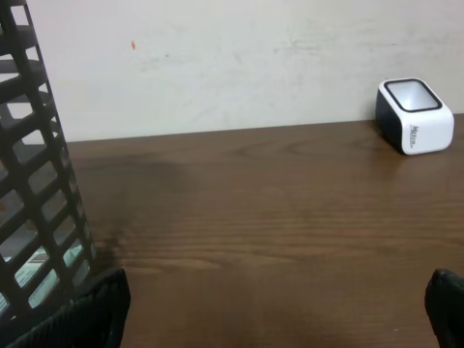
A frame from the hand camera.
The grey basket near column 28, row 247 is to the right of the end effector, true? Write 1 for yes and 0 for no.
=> 0
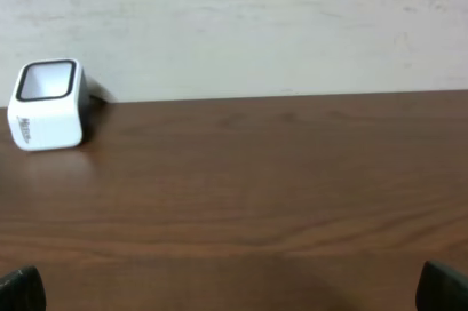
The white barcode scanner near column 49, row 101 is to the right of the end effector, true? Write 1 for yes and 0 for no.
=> 0
